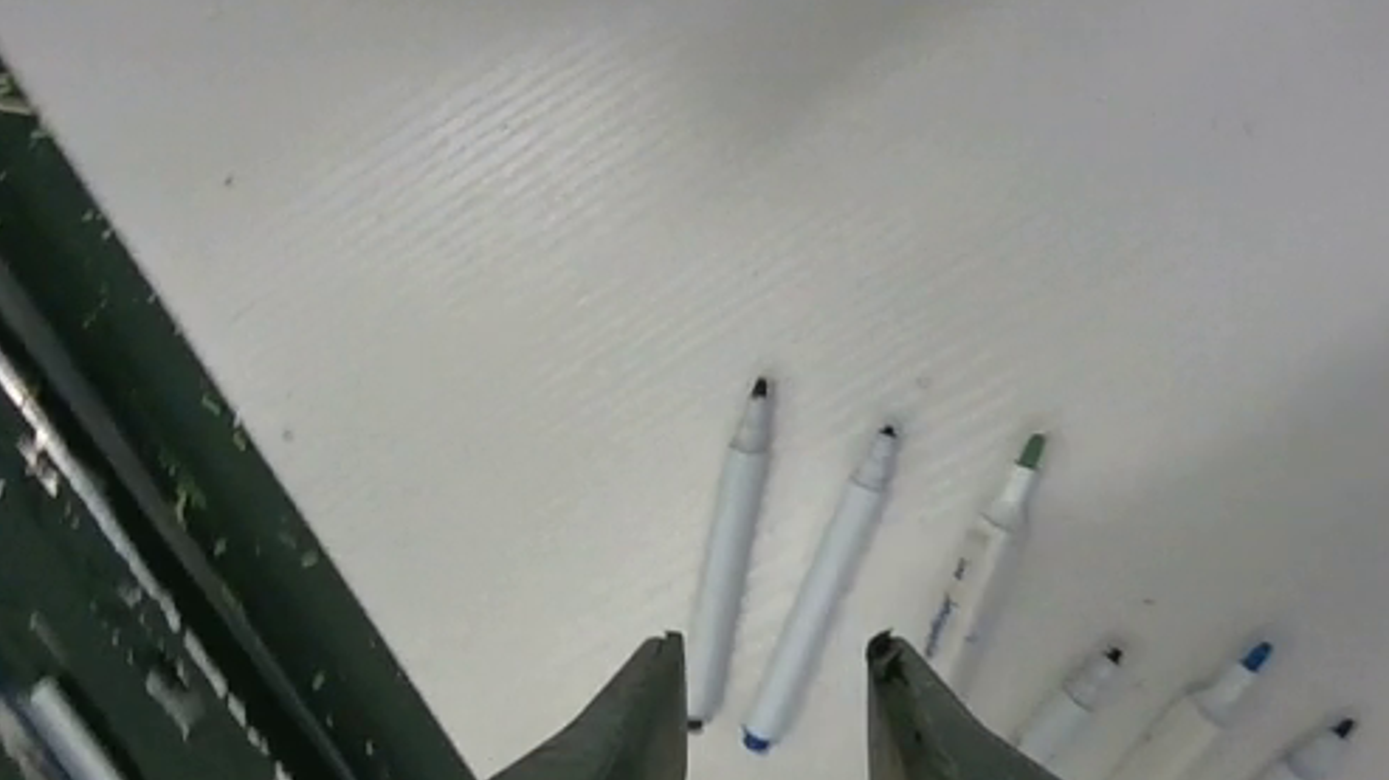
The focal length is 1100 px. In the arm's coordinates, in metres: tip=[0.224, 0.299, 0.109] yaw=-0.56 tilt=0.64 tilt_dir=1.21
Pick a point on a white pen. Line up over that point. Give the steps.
White pen: pixel (863, 497)
Going straight down, the gripper lands at: (843, 486)
Gap right in the picture ≈ 0.005 m
Gap up in the picture ≈ -0.002 m
Picture right, in the arm's axes = (cos(yaw), sin(yaw)) = (cos(-0.56), sin(-0.56)) = (0.847, -0.531)
Picture up, in the arm's axes = (-sin(yaw), cos(yaw)) = (0.531, 0.847)
Move = gap right * picture right + gap up * picture up = 0.005 * (0.847, -0.531) + (-0.002) * (0.531, 0.847) = (0.003, -0.004) m
Goal = tip + move = (0.224, 0.299) + (0.003, -0.004) = (0.227, 0.295) m
Length of the move = sqrt(0.003^2 + (-0.004)^2) = 0.005 m
Lined up before the move (within 0.02 m)? 0.005 < 0.02, so yes
